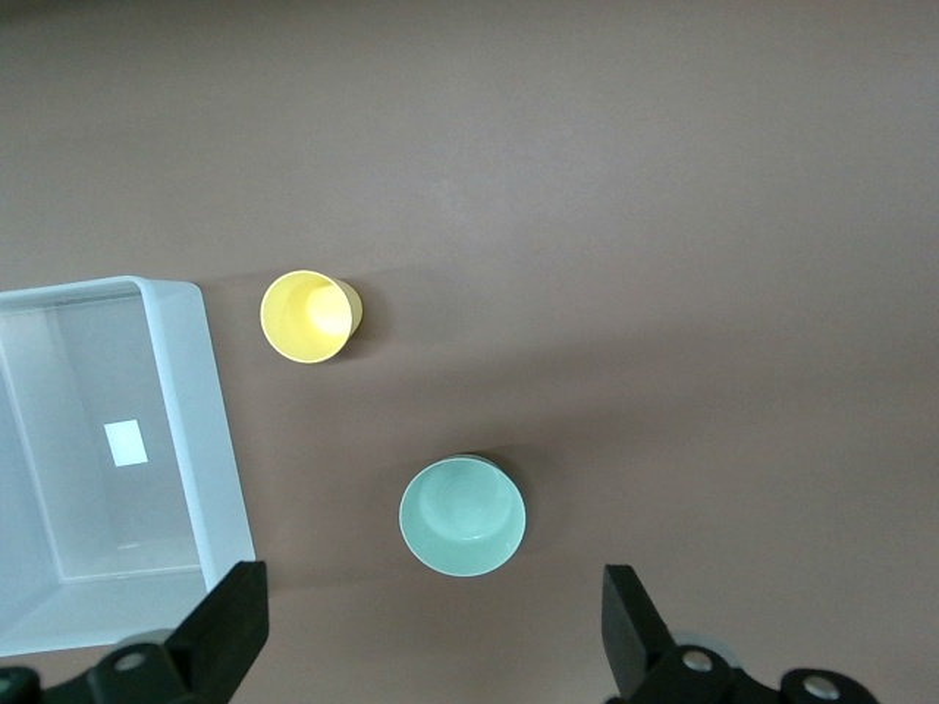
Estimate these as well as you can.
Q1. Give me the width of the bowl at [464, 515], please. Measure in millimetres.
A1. 120 millimetres.

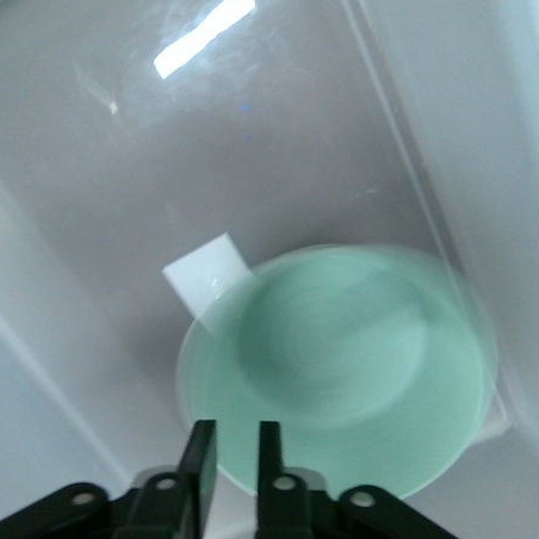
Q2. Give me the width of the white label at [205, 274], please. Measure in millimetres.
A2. 24 millimetres.

